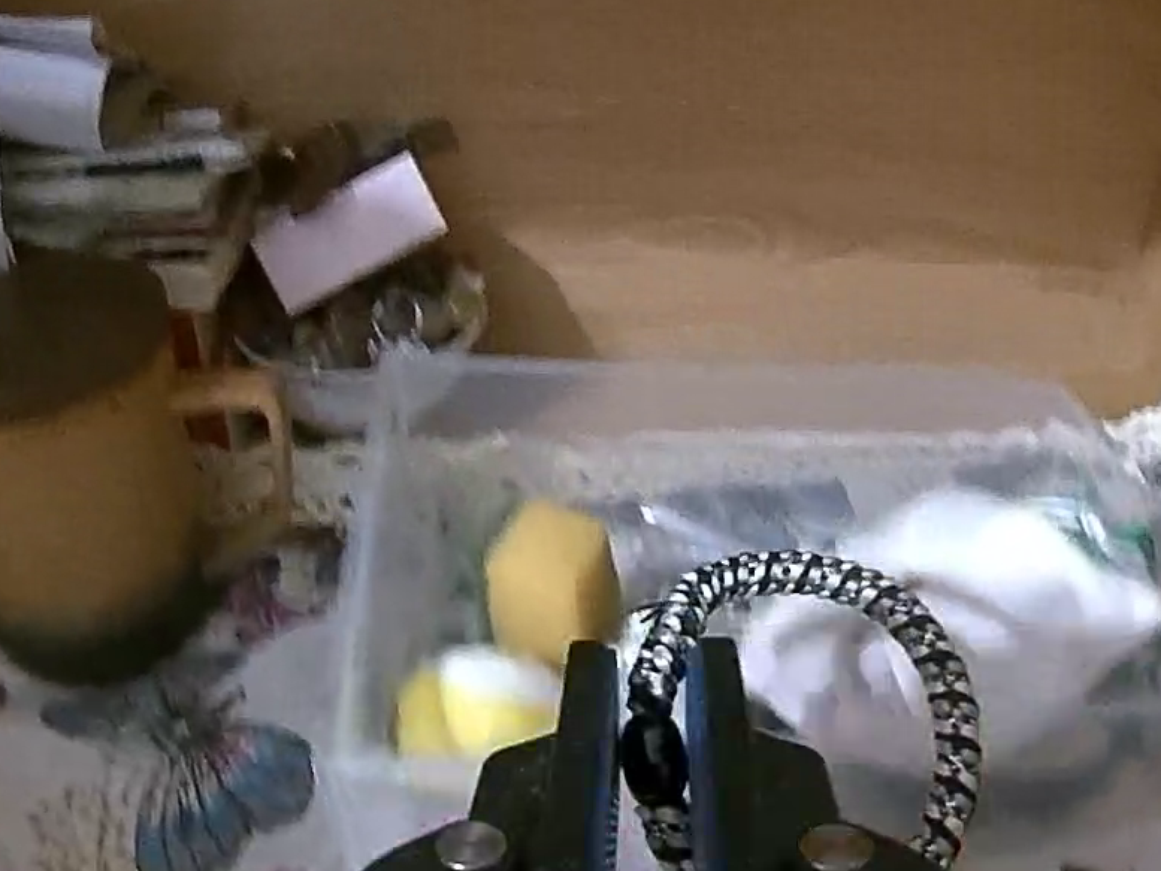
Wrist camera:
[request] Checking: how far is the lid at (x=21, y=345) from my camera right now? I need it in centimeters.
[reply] Roughly 20.6 centimeters from the viewpoint.
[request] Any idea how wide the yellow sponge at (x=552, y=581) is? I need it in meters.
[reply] Looks like 0.035 meters.
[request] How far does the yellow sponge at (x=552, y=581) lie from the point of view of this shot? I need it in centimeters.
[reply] Depth: 22.4 centimeters.
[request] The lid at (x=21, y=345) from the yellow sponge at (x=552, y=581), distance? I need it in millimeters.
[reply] ~159 millimeters
